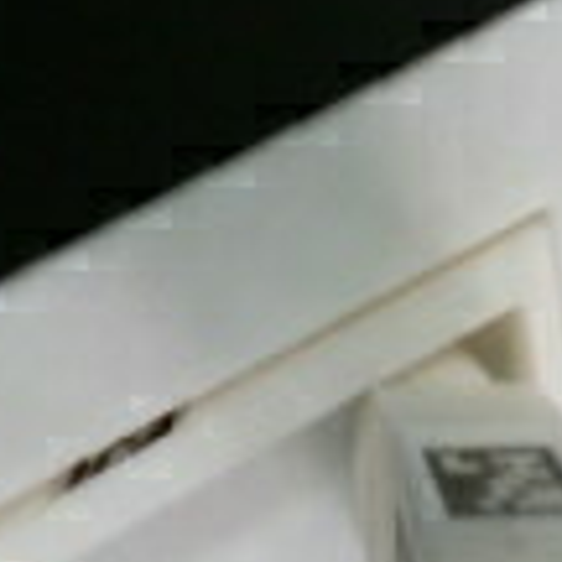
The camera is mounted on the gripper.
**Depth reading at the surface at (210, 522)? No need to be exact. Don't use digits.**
Eighteen centimetres

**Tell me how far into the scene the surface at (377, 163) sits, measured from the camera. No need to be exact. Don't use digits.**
Fourteen centimetres

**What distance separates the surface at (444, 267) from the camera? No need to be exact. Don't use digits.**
Fifteen centimetres

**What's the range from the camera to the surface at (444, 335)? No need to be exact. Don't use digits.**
Fifteen centimetres

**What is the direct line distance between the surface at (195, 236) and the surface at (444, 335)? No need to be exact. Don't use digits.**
Five centimetres

